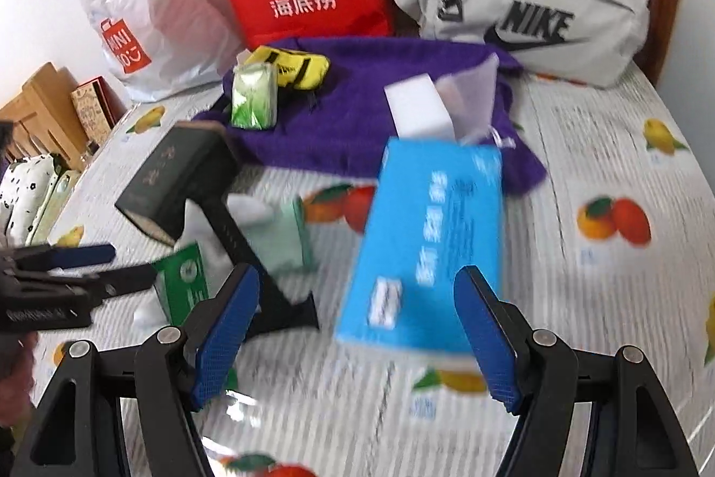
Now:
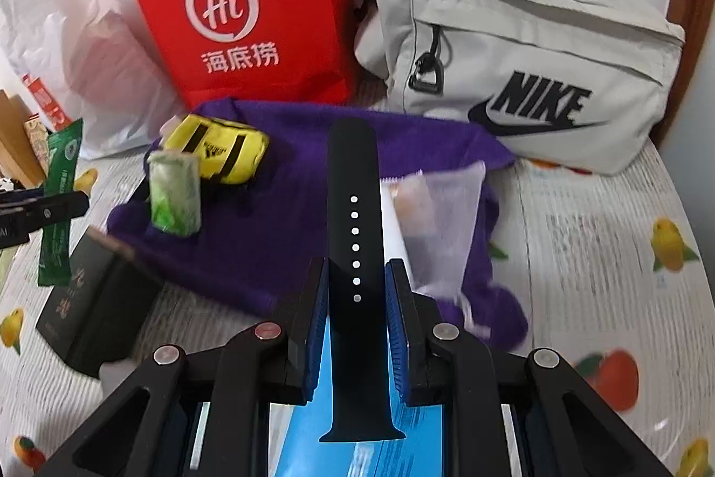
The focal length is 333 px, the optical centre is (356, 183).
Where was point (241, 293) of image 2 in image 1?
[322, 144]
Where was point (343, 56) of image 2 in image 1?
[385, 2]
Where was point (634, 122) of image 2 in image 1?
[613, 40]
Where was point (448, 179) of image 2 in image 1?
[472, 74]
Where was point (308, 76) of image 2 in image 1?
[358, 17]
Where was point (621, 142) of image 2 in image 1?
[605, 56]
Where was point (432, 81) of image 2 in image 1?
[455, 12]
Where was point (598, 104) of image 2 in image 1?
[580, 24]
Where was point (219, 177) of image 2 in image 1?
[292, 84]
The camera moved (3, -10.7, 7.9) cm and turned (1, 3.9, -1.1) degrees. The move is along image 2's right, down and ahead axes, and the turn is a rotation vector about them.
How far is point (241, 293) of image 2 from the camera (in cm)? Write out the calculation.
Match in image 1: (322, 144)
Lens distortion: too large to triangulate
Depth ≈ 21.4 cm
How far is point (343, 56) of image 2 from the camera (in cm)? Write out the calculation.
Match in image 1: (385, 2)
Lens distortion: too large to triangulate
Depth ≈ 33.4 cm
